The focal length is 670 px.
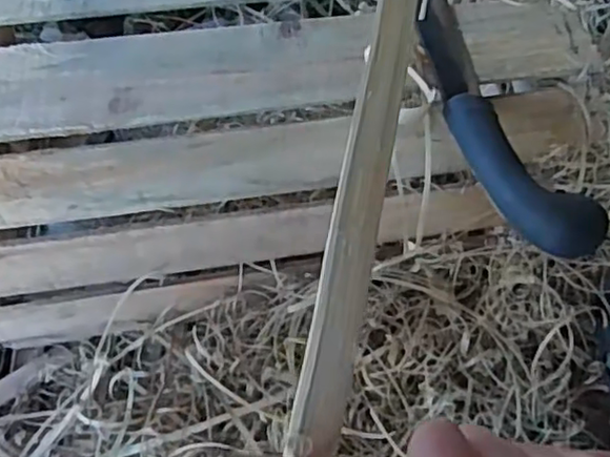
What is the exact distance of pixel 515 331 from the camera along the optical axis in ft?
2.212

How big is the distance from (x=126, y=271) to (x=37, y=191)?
0.479ft

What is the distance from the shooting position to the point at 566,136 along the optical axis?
0.563 metres

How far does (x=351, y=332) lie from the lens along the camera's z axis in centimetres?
24.2

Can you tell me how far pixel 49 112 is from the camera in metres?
0.501

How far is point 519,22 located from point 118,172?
0.353 metres

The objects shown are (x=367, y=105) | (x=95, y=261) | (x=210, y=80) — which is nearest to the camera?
(x=367, y=105)

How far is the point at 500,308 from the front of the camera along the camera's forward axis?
2.237ft

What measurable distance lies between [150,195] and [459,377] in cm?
34.7

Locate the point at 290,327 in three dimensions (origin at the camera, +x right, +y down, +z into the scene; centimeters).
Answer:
(-1.4, 9.7, 68.4)

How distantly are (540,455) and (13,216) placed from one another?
0.464 m

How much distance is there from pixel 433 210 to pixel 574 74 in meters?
0.203

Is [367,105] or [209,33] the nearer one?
[367,105]

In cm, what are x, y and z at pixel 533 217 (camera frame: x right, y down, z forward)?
(15.0, -0.7, 44.0)

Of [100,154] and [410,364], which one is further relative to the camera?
[410,364]

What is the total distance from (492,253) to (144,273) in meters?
0.353

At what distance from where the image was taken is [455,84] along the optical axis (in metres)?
0.505

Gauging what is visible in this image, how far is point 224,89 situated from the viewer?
0.507m

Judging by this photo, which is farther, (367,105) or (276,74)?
(276,74)

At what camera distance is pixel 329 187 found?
588 mm

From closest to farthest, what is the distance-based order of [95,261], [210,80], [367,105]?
[367,105]
[210,80]
[95,261]

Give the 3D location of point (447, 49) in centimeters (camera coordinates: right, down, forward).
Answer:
(11.5, -14.4, 52.5)

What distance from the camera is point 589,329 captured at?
678 mm
